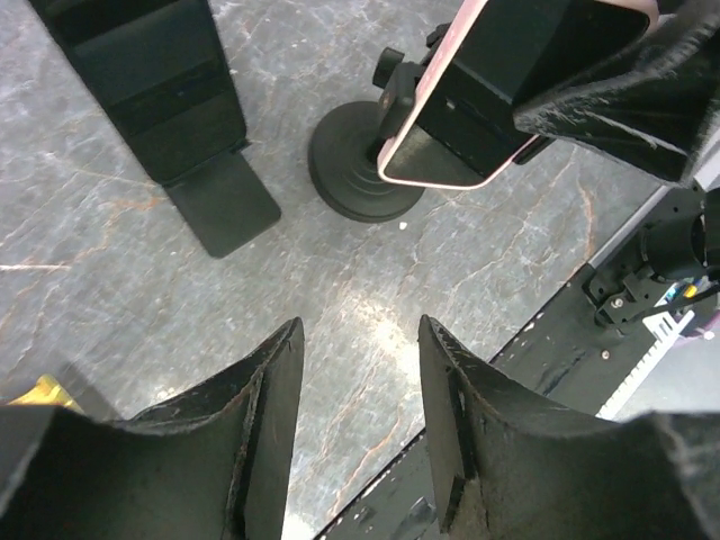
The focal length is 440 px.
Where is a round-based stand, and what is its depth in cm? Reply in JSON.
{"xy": [343, 173], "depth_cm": 38.2}
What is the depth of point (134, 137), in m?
0.256
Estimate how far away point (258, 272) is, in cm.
37.1
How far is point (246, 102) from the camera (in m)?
0.386
